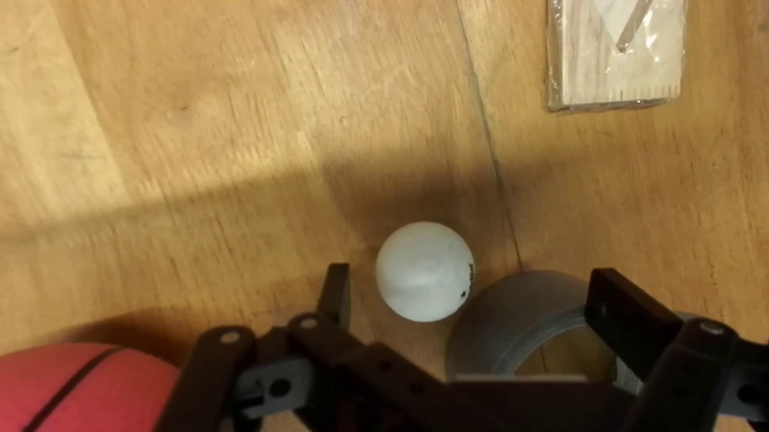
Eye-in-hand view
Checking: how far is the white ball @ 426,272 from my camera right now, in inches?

~6.3 inches

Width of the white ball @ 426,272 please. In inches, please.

~1.5 inches

